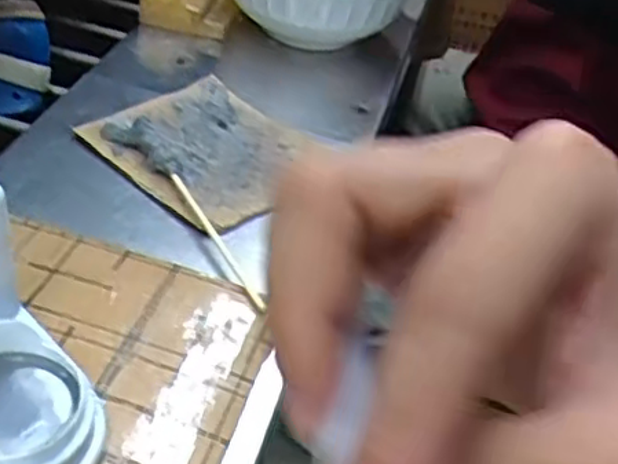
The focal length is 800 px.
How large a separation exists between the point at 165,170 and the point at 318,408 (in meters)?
0.407

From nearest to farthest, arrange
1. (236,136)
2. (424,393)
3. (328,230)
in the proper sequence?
(424,393) → (328,230) → (236,136)

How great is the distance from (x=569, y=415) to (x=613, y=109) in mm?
639

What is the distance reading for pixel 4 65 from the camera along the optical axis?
0.660m

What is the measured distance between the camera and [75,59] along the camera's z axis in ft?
2.454

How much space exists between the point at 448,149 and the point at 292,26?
56.6 cm

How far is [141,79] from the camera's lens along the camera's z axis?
0.655 m

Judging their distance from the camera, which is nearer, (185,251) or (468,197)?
(468,197)

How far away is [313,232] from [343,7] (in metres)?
0.561

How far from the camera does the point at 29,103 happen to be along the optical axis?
2.198ft

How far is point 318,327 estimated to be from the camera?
14.8 centimetres

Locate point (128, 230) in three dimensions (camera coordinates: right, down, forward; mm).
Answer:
(-115, -1, 504)

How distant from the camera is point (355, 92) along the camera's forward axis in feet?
2.348

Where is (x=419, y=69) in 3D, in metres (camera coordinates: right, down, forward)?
(0.146, -0.218, 1.104)

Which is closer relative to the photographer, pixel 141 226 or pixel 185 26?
pixel 141 226

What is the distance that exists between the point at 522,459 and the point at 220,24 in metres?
0.639

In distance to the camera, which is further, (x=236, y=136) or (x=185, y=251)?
(x=236, y=136)

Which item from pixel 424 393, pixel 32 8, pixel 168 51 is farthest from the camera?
pixel 168 51

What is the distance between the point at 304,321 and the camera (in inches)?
5.82

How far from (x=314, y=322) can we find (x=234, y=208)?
38.5cm

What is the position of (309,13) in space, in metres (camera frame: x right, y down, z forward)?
(-0.001, -0.182, 0.679)

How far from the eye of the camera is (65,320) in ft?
1.380

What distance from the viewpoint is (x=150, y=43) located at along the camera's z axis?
728 mm
